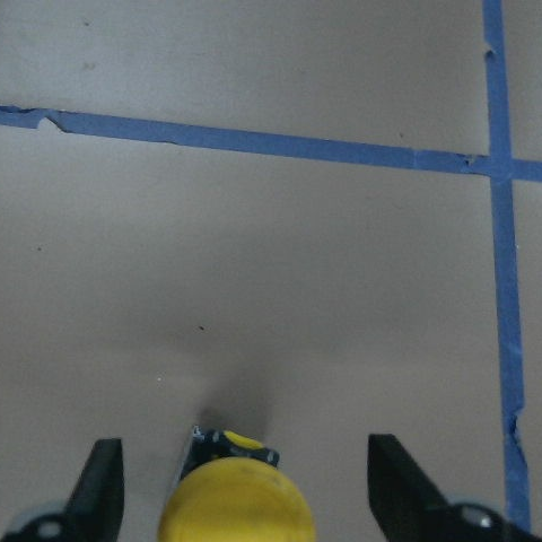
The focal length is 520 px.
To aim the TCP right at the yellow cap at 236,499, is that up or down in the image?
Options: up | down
down
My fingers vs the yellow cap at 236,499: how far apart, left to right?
0.2 cm to the left.
